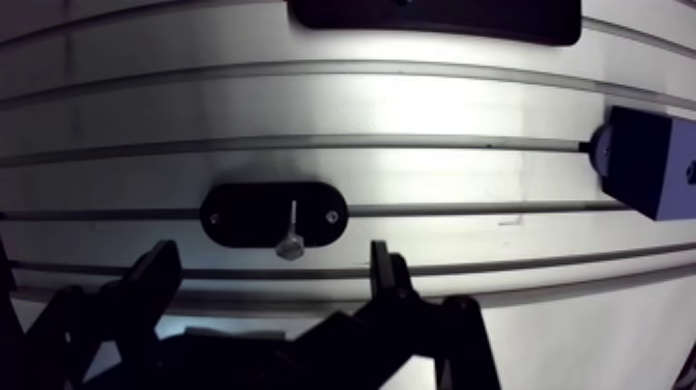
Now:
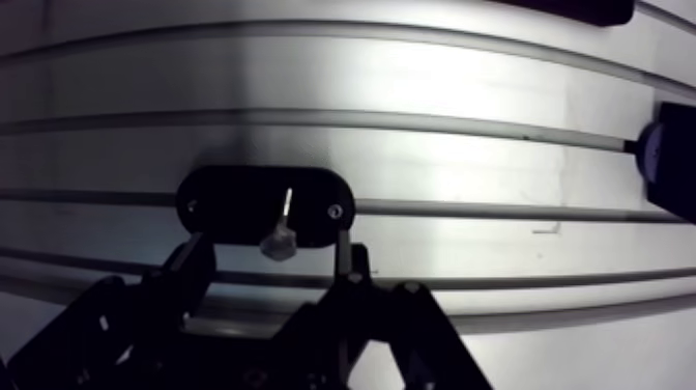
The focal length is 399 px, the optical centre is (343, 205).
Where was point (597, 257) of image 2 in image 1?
[558, 242]
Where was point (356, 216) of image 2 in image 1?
[349, 219]
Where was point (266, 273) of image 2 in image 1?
[278, 269]
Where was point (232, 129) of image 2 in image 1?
[244, 153]
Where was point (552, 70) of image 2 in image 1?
[509, 88]
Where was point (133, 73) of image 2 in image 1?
[154, 109]
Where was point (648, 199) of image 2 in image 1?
[603, 191]
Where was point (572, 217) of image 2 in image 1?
[534, 209]
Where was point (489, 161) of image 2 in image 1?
[457, 168]
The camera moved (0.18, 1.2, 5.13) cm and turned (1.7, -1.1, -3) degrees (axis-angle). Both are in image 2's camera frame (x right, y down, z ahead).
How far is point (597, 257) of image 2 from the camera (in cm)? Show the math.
In image 1: (558, 242)
Lens distortion: too large to triangulate
Depth ≈ 24.2 cm
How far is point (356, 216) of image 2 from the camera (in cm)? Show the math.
In image 1: (349, 219)
Lens distortion: small
With the camera's turn undone = (349, 219) rotated by (-1.7, 1.1, 3) degrees = (356, 231)
Shift in y = 231 - 216 = 15 px
Pixels from centre = 231 - 205 = 26 px
Depth = (focal length * move down - pixels from centre * move ahead) / shift = (399 * 1.2 - 26 * 5.13) / 15 = (478.8 - 133.38) / 15 = 345.42 / 15 = 23.0 cm
